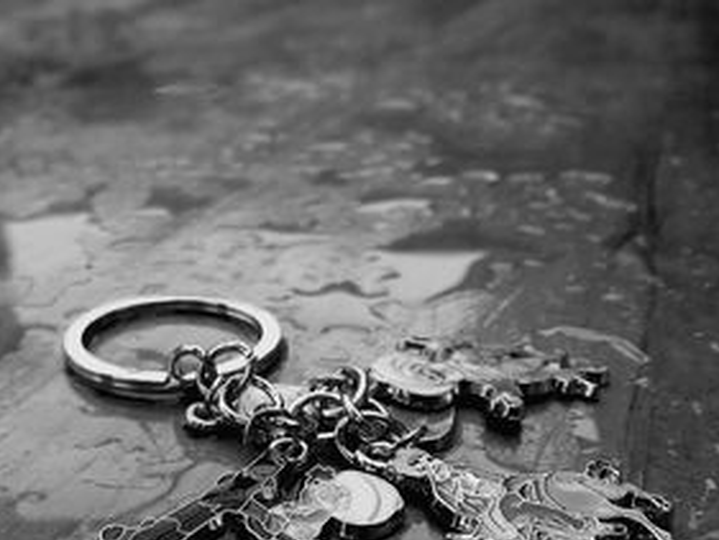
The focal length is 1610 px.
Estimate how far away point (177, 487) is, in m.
0.216
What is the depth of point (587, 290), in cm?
26.5
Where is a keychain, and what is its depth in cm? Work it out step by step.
Location: (367, 461)
Opposite edges: (70, 369), (669, 518)
Span in the image = √((669 - 70)² + (518 - 369)²) = 617 px
Physical span ≈ 7.9 cm
Depth = focal length × physical span / span in the image = 1610 × 7.9 / 617 = 20.6 cm
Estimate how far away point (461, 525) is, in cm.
19.8
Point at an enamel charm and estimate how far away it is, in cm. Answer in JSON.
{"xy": [541, 523], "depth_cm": 19.7}
